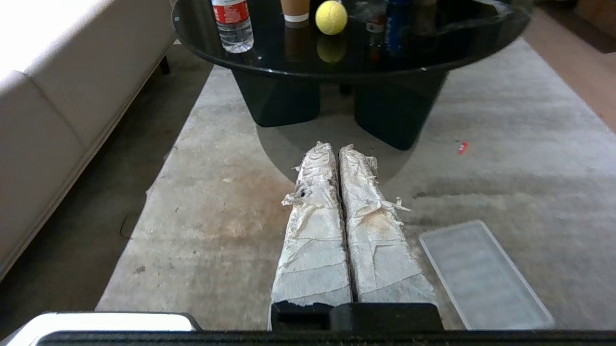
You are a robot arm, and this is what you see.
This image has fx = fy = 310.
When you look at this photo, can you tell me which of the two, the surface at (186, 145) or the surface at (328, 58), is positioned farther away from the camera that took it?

the surface at (186, 145)

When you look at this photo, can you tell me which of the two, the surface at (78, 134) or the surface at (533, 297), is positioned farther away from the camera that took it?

the surface at (78, 134)

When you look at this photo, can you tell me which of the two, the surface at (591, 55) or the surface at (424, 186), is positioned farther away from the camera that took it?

the surface at (591, 55)

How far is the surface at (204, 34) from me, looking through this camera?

~0.709 m

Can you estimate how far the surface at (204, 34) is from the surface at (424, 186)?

~0.707 m

